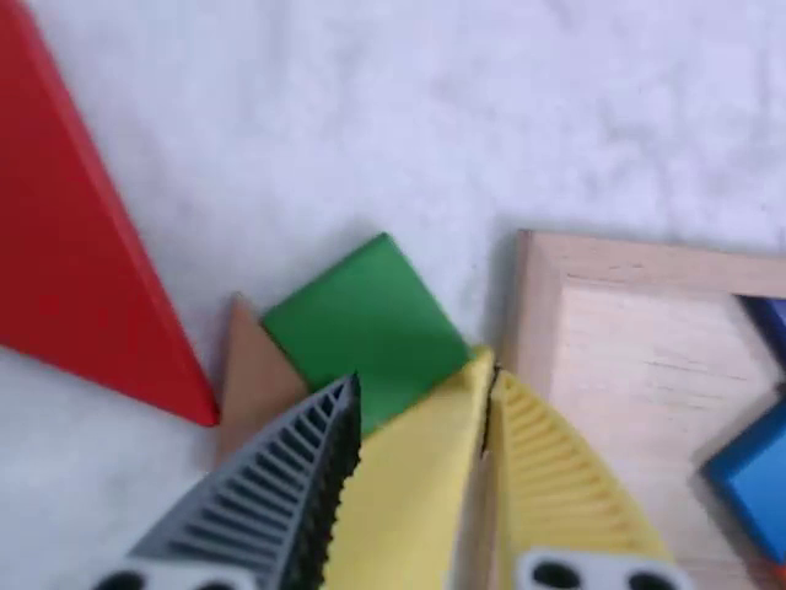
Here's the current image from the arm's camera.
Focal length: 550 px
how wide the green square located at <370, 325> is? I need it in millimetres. 34 mm.
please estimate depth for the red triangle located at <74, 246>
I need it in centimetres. 11.3 cm.
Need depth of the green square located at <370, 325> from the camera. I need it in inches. 4.9 in.
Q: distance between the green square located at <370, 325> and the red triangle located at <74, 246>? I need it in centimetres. 6.3 cm.
